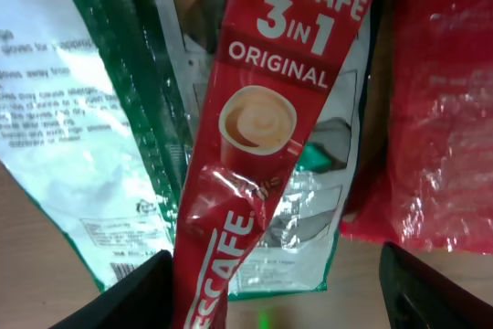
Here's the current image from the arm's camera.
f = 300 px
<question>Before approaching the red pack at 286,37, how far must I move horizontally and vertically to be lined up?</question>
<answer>0.004 metres to the right, 0.069 metres up</answer>
